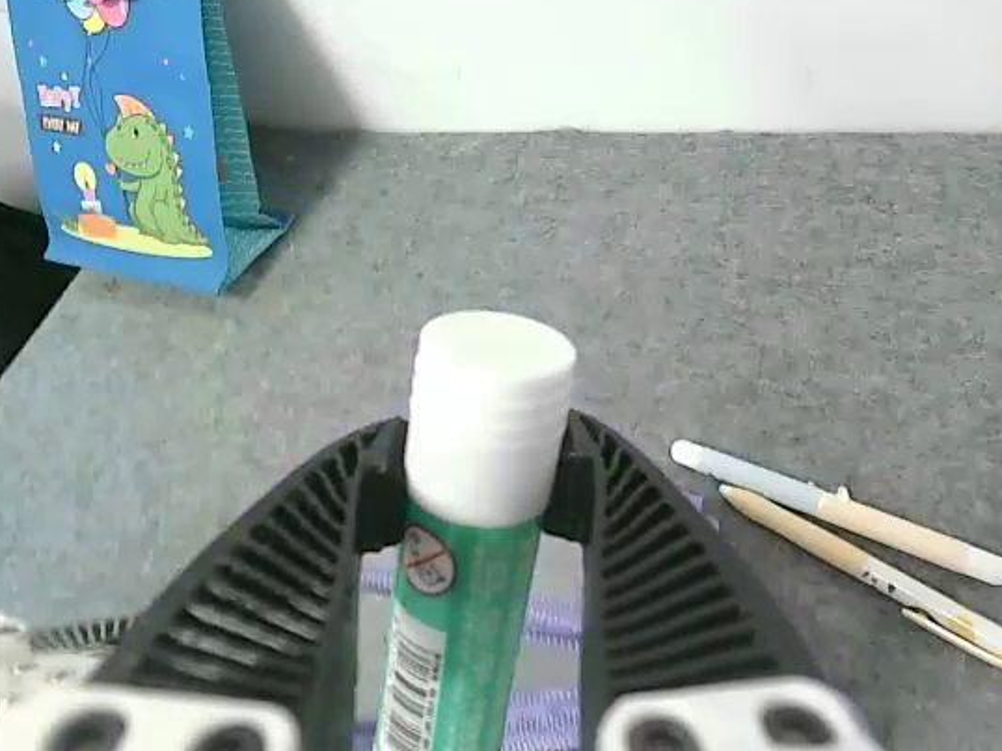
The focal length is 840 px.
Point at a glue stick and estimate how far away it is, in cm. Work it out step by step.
Position in the image: (492, 386)
Edges: (407, 527), (537, 542)
Span in the image = √((537 − 407)² + (542 − 527)²) = 131 px
Real span ≈ 1.9 cm
Depth = focal length × real span / span in the image = 840 × 1.9 / 131 = 12.2 cm
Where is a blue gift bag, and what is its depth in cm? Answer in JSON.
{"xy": [135, 122], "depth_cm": 57.2}
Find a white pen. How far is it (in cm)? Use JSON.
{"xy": [839, 509], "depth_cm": 35.1}
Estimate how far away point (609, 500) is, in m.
0.111
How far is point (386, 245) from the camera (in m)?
0.566
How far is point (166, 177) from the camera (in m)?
0.573
